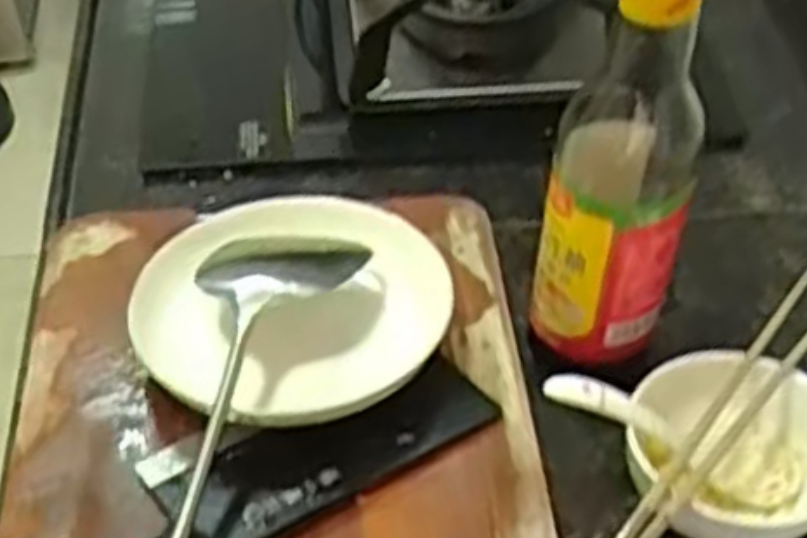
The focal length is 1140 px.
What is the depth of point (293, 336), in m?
0.612
